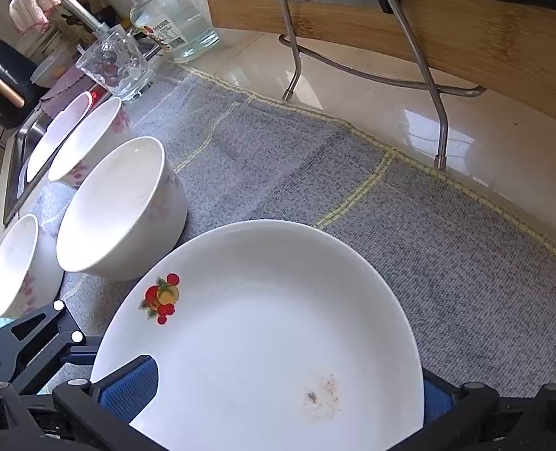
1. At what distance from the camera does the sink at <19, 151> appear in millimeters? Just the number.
826
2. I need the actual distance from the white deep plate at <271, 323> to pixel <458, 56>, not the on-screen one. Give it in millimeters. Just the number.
149
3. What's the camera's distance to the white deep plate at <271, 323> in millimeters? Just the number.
163
